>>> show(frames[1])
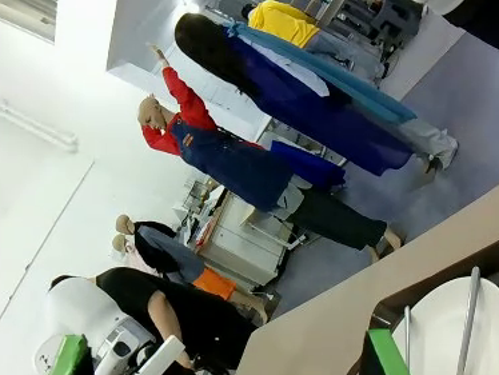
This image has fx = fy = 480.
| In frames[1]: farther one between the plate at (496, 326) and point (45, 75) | point (45, 75) |
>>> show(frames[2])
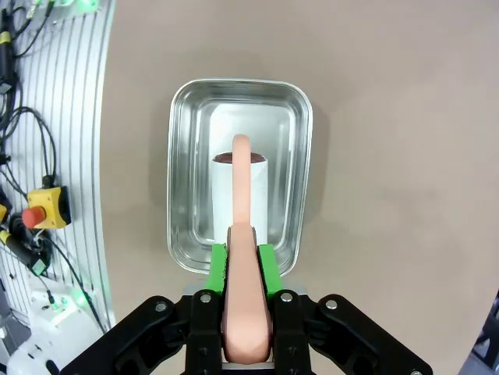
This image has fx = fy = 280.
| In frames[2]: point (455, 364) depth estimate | 0.3 m |
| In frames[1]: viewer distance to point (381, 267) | 0.8 m |
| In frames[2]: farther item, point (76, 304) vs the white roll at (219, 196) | point (76, 304) |
